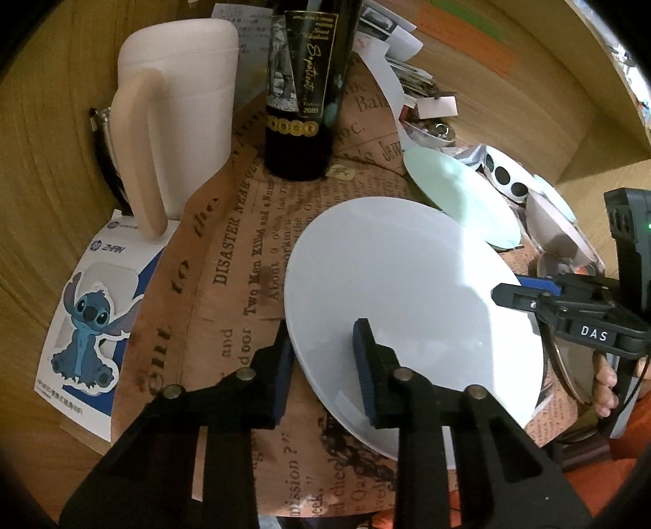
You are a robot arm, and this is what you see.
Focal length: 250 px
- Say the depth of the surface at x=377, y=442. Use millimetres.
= 83
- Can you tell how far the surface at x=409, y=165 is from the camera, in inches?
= 10.3
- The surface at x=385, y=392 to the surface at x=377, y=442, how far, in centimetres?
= 3.4
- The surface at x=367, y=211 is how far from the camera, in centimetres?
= 17.9
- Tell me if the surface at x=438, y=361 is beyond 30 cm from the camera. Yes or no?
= No
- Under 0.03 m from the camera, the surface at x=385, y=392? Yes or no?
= No
